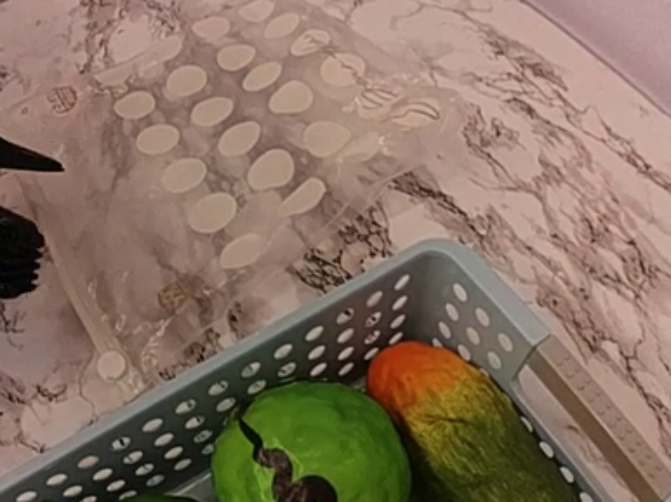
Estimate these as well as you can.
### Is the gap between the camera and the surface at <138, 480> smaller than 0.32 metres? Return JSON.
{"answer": true}

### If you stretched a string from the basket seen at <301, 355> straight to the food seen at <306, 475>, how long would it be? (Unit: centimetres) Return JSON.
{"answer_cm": 6.0}

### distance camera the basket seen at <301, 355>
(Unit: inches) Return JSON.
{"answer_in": 9.7}

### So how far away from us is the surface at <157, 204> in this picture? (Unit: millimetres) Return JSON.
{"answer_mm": 375}

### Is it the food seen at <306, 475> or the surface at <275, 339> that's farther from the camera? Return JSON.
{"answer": "surface at <275, 339>"}

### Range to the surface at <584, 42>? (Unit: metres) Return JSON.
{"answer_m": 0.513}

